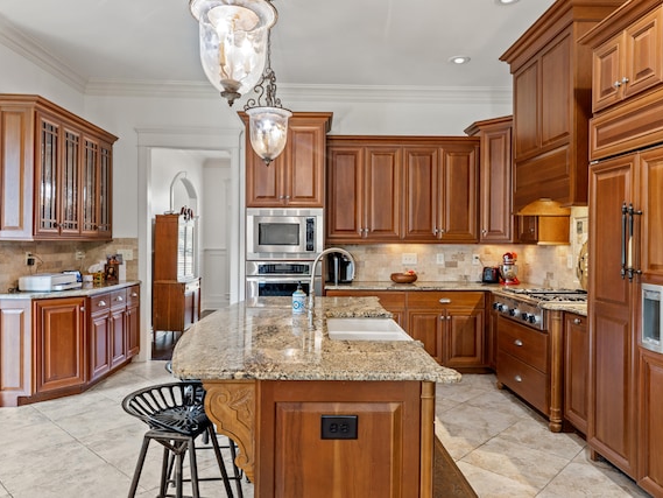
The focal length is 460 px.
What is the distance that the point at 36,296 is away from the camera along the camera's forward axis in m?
3.53

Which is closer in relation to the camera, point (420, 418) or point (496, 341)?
point (420, 418)

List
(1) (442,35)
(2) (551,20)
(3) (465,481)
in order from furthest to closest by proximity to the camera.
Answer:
(1) (442,35) > (2) (551,20) > (3) (465,481)

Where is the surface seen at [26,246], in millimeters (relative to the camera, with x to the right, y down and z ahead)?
(-2666, -21, 3995)

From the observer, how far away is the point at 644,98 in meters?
2.24

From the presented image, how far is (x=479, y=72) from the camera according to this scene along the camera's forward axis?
4.64m

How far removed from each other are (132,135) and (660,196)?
4786 millimetres

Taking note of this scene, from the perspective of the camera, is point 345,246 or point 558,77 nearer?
point 558,77

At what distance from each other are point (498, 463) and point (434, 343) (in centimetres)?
180

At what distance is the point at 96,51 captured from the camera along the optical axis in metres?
4.20

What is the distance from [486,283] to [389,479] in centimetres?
359

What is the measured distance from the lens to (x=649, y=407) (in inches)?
87.0

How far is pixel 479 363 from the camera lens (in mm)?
4502

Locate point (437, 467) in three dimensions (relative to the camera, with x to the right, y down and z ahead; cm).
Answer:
(61, 124, 261)

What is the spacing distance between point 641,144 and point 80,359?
166 inches

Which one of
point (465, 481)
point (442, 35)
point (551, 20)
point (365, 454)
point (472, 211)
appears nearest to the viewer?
point (365, 454)

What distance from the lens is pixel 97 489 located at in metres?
2.38

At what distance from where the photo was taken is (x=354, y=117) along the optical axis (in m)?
5.10

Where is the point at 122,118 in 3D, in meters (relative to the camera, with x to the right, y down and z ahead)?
(-2.28, -1.43, 5.00)

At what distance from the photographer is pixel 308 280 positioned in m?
4.53

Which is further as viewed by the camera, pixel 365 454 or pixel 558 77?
pixel 558 77

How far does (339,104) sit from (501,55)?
1.75m

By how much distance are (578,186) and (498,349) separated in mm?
1728
